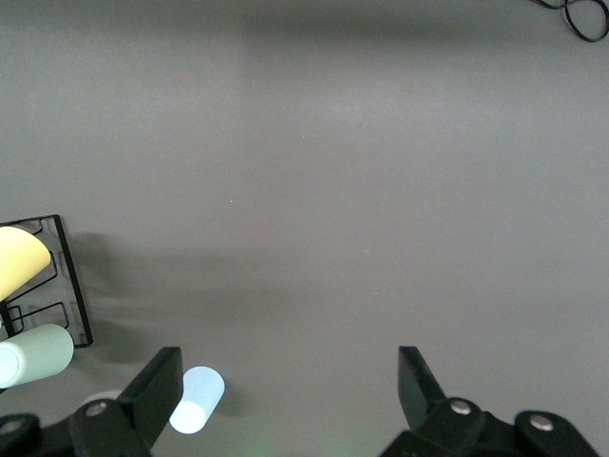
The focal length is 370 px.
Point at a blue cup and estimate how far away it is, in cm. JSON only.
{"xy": [194, 400], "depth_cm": 56.4}
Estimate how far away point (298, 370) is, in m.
0.64
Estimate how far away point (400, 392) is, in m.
0.15
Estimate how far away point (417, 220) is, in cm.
57.6
